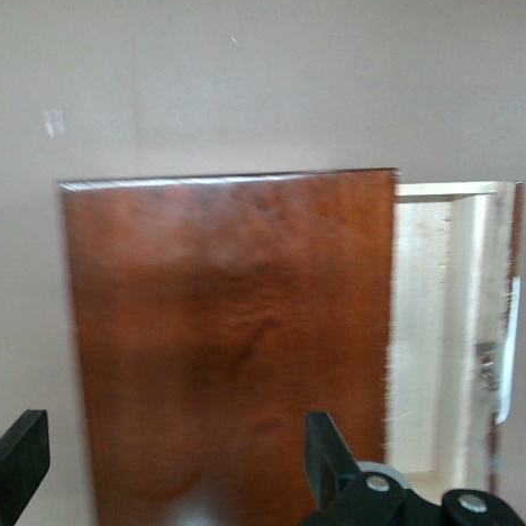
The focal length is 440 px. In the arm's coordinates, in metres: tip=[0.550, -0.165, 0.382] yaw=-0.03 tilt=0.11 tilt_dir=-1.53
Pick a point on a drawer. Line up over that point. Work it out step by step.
Drawer: at (449, 324)
Spot straight below the gripper: (189, 295)
Error right in the image ≈ 0.261 m
Error up in the image ≈ -0.062 m
Image right, in the arm's axes = (cos(yaw), sin(yaw)) = (cos(-0.03), sin(-0.03)) = (1.000, -0.030)
Image up, in the arm's axes = (-sin(yaw), cos(yaw)) = (0.030, 1.000)
Move = error right × image right + error up × image up = 0.261 × (1.000, -0.030) + (-0.062) × (0.030, 1.000) = (0.259, -0.070) m
Target = tip + move = (0.550, -0.165) + (0.259, -0.070) = (0.809, -0.235) m
Distance to move = √(0.259² + (-0.070)²) = 0.268 m
Lined up before the move (within 0.02 m)? 0.268 ≥ 0.02, so no
